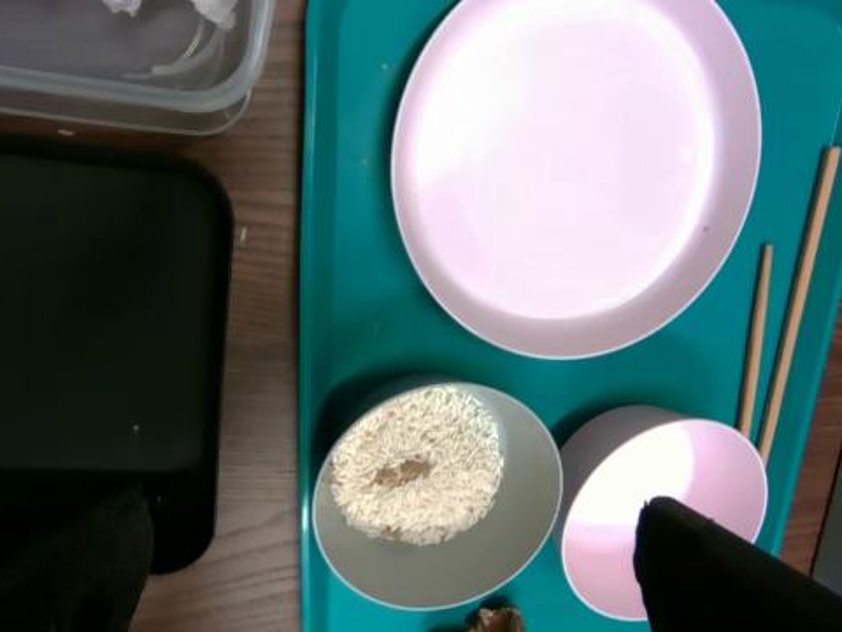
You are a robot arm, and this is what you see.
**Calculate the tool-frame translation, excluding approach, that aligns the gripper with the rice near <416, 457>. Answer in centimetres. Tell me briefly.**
Go 1.1 cm to the right and 11.9 cm down.

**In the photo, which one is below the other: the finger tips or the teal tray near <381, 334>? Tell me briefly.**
The finger tips appear below the teal tray near <381, 334> in the photo.

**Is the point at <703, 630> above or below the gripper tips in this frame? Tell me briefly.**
In the frame, the point at <703, 630> is below the gripper tips.

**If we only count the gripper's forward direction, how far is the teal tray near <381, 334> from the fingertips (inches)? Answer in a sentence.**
The approach depth from the fingertips to the teal tray near <381, 334> is about 7.3 in.

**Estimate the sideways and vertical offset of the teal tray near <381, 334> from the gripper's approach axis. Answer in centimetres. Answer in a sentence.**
The gripper should go 0.7 cm to the left and 6.2 cm down.

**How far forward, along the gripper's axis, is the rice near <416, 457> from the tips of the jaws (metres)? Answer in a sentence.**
The remaining forward travel before the fingers are even with the rice near <416, 457> is 0.159 m.

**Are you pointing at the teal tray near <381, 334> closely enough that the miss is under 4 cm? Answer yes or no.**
no

